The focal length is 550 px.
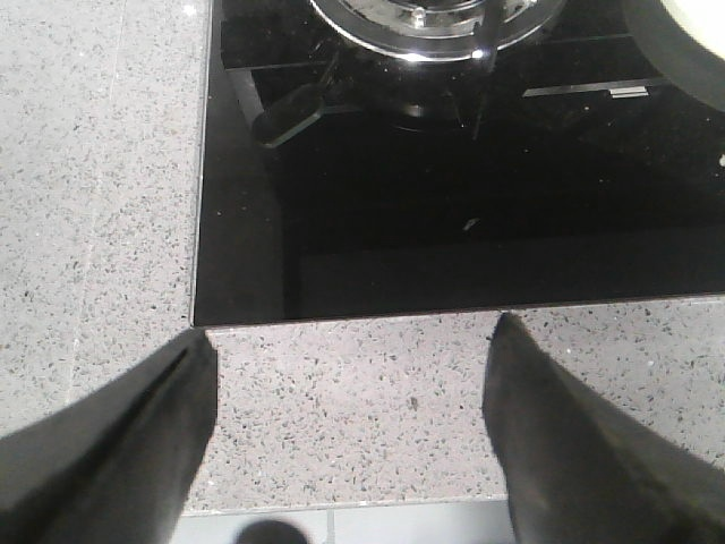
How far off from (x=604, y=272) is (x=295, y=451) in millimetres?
177

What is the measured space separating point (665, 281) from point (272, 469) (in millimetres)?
213

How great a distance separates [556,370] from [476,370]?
0.182 meters

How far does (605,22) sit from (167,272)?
301mm

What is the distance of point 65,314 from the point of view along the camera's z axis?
29.5cm

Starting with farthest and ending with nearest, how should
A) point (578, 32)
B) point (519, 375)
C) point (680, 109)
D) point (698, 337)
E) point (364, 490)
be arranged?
point (578, 32) → point (680, 109) → point (698, 337) → point (364, 490) → point (519, 375)

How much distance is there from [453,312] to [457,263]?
2.6cm

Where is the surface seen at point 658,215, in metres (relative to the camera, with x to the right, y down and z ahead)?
(0.155, -0.016, 0.294)

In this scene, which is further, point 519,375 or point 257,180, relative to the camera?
point 257,180

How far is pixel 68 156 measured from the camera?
33.3cm

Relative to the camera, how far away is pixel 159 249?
1.004 feet

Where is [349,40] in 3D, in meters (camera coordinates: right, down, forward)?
(-0.009, -0.130, 0.350)

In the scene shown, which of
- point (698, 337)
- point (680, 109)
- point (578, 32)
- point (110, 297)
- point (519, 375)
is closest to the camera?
point (519, 375)

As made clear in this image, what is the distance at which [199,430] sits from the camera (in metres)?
0.108

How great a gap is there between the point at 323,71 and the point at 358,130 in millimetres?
49

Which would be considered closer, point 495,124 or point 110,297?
point 110,297

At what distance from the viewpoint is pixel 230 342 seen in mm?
283

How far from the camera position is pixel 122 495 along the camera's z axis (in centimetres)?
7.8

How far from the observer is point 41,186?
0.326 meters

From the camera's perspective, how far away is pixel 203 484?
0.847ft

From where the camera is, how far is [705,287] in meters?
0.279

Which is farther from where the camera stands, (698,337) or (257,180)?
(257,180)

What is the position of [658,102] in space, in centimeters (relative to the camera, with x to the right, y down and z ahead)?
(16.9, -8.3, 32.1)
